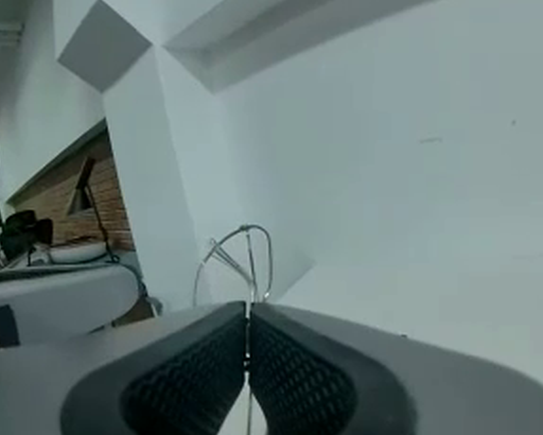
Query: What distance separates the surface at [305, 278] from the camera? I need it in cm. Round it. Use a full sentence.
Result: Measured from the camera, the surface at [305, 278] is 76 cm away.
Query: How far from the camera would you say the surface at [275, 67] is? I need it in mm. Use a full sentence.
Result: Along the camera's viewing axis, the surface at [275, 67] is 704 mm out.
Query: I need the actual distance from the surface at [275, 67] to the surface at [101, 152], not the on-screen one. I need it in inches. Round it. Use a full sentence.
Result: Going straight from the surface at [275, 67] to the surface at [101, 152] covers 47 in.
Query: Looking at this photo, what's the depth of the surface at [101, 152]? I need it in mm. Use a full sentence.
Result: Measured from the camera, the surface at [101, 152] is 1419 mm away.
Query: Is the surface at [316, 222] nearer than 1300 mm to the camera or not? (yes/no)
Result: yes
